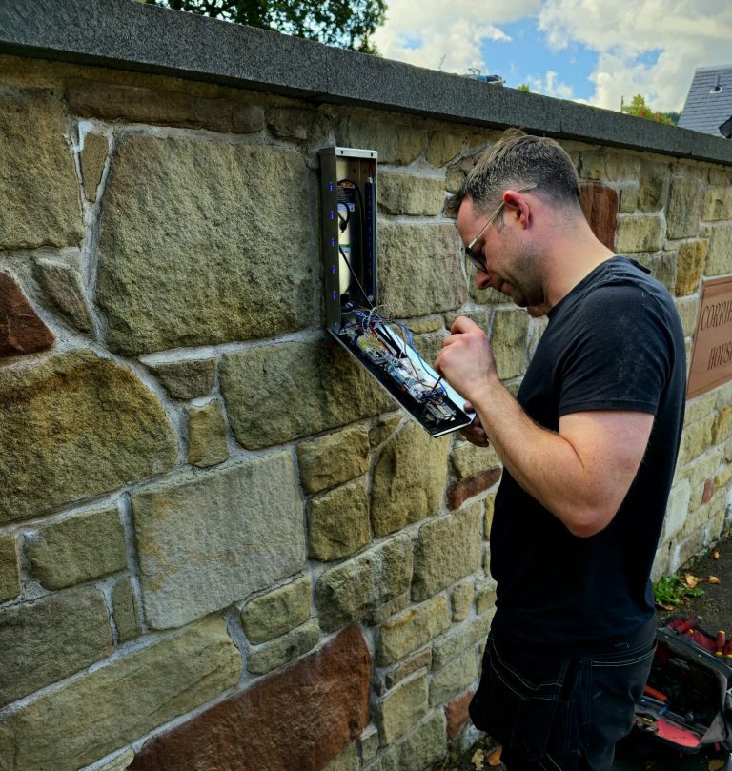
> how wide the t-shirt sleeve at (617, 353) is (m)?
0.16
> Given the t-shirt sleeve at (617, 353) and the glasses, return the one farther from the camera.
glasses
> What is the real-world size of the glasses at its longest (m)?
0.15
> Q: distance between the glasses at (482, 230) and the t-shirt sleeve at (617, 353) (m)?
0.33
